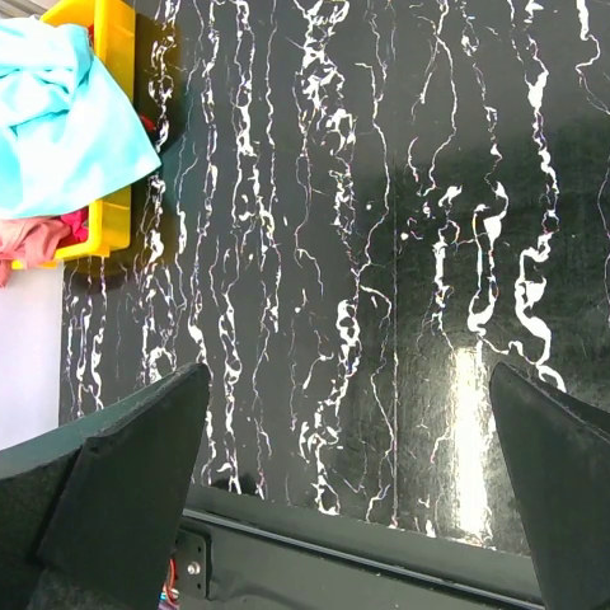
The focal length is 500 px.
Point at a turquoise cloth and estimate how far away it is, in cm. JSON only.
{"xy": [47, 136], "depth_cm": 62.6}
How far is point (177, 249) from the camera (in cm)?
61.8
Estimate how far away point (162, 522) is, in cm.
11.4
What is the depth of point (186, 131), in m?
0.624
